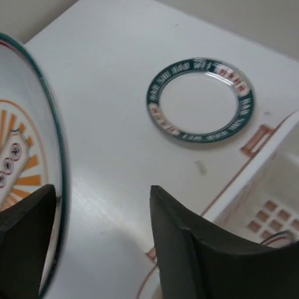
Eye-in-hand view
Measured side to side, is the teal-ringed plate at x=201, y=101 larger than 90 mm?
yes
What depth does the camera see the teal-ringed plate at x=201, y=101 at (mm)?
about 536 mm
